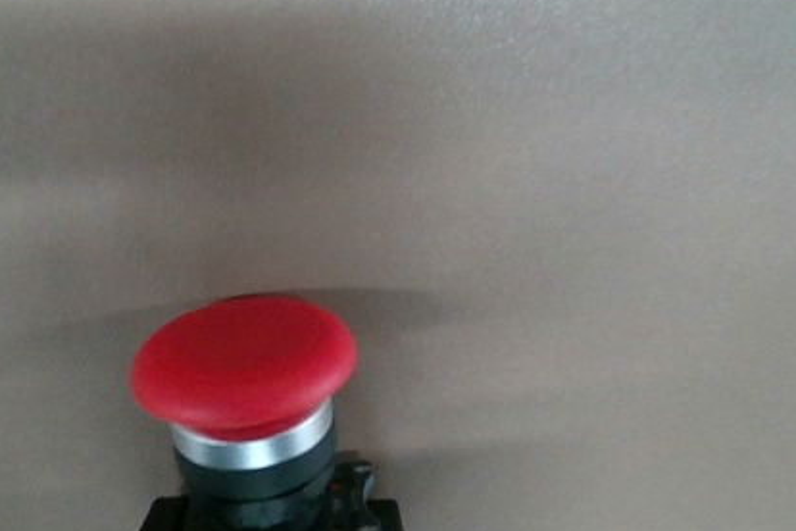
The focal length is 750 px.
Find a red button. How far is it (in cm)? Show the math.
Pixel: (239, 368)
Edge pixels: (131, 368), (352, 368)
Size in the image = 352 - 131 = 221 px
Actual size: about 3.9 cm
Depth = focal length * actual size / size in the image = 750 * 3.9 / 221 = 13.2 cm
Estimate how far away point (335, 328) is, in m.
0.136
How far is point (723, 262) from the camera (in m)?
0.148
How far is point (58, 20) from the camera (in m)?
0.128
